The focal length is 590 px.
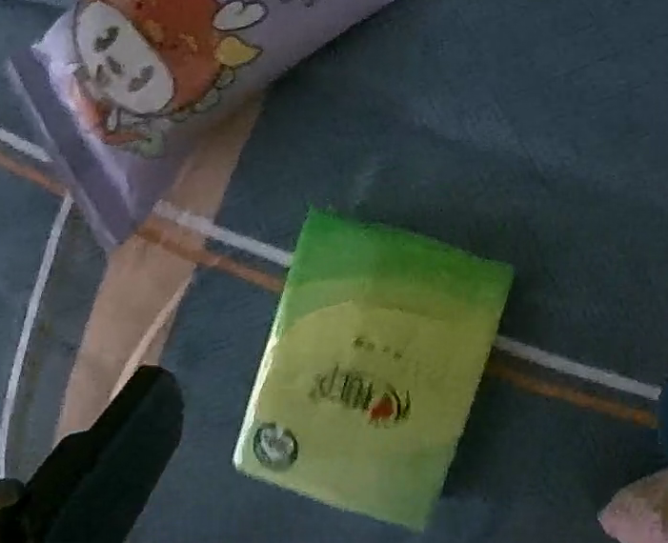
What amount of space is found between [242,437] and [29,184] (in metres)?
0.102

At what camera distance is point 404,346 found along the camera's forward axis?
11.9 cm

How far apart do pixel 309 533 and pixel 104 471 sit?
80mm

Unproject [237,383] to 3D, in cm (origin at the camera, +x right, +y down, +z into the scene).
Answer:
(-2.5, 2.9, 15.1)

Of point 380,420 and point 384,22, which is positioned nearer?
point 380,420

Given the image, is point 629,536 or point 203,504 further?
point 203,504

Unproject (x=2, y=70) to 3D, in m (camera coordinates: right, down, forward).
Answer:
(-0.112, -0.061, 0.164)

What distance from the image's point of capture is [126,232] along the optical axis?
5.45 inches

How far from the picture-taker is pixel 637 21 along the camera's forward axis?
0.430ft

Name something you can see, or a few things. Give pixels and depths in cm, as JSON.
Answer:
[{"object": "pink cloth", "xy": [663, 531], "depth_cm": 10.8}, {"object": "green tissue pack", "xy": [377, 369], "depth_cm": 12.0}, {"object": "blue plaid cloth", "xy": [644, 121], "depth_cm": 13.1}, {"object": "purple wipes pack", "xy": [206, 35], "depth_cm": 12.8}]

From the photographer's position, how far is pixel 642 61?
0.131 metres

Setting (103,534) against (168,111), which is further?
(168,111)

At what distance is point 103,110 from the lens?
128 mm

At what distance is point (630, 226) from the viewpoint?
0.434 ft

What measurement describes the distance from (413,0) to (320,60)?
2.9 centimetres

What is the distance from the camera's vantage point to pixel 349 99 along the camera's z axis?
0.145 m

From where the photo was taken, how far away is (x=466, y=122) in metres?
0.140

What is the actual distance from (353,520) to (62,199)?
12.0 centimetres
